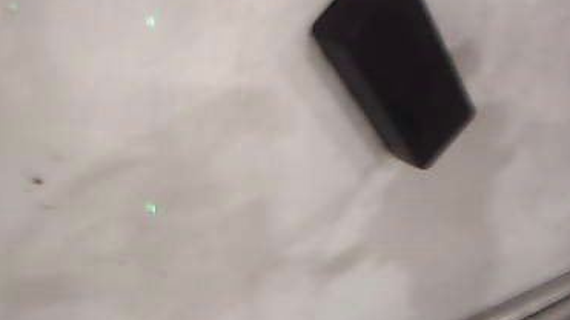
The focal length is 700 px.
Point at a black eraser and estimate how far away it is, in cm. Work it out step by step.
Location: (378, 34)
Endpoints: (352, 94), (440, 38)
Apparent size = sqrt((440 - 352)^2 + (94 - 38)^2) = 104 px
True size ≈ 5.7 cm
Depth = focal length * true size / apparent size = 700 * 5.7 / 104 = 38.4 cm
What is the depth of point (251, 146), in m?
0.380
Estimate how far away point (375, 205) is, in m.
0.462
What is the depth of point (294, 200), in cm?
41.7
